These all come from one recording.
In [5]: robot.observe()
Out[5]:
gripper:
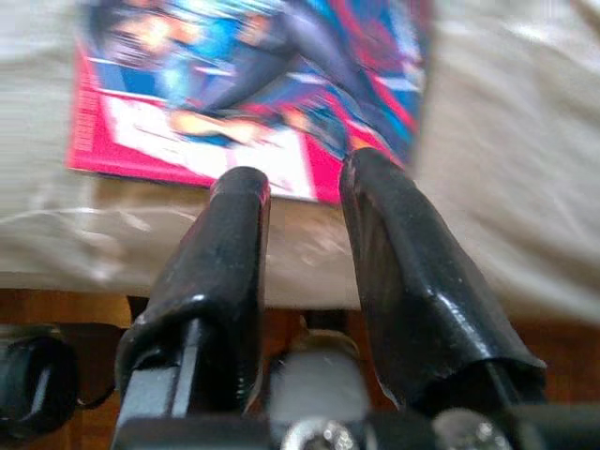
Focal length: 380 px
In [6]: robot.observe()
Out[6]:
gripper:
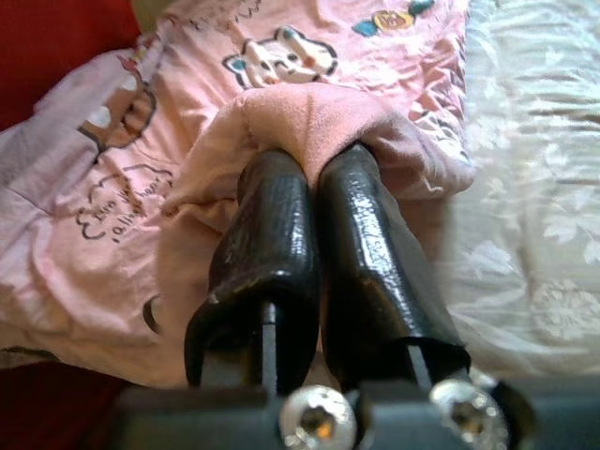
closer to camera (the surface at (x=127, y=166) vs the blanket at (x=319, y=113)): blanket at (x=319, y=113)
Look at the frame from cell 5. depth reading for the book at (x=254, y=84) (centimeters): 22
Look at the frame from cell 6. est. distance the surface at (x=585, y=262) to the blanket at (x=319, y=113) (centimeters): 41
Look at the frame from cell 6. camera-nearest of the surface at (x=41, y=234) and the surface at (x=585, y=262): surface at (x=585, y=262)
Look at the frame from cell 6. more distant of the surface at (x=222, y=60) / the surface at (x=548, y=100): surface at (x=222, y=60)
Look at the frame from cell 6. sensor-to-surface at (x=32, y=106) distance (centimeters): 64
